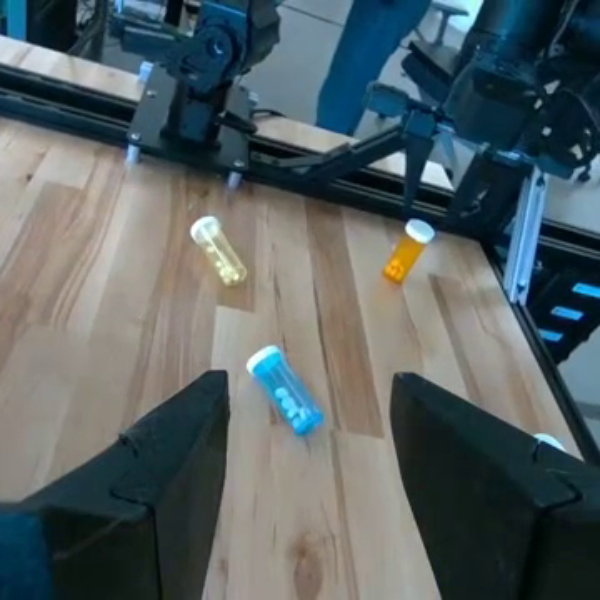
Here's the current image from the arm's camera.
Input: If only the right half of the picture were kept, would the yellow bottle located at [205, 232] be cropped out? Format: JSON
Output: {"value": "yes"}
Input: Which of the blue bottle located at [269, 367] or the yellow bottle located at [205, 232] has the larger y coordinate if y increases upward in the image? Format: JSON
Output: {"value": "the yellow bottle"}
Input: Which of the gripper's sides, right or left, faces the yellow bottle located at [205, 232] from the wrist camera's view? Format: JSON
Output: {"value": "left"}
